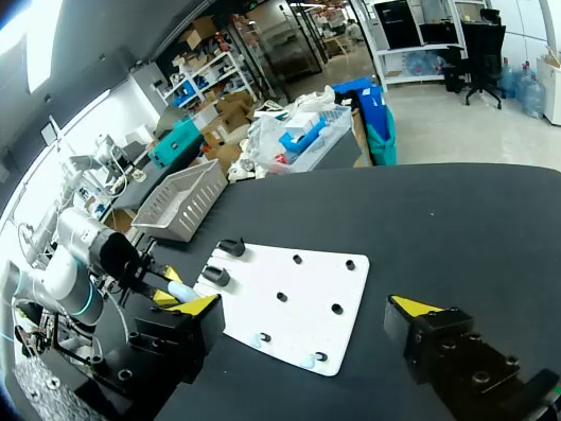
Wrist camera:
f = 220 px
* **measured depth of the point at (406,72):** 85.9 in.
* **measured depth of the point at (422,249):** 9.5 in.
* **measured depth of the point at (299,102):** 43.1 in.
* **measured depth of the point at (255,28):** 110.5 in.
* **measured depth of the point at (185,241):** 21.0 in.
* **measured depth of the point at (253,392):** 8.4 in.
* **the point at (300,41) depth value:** 157.8 in.
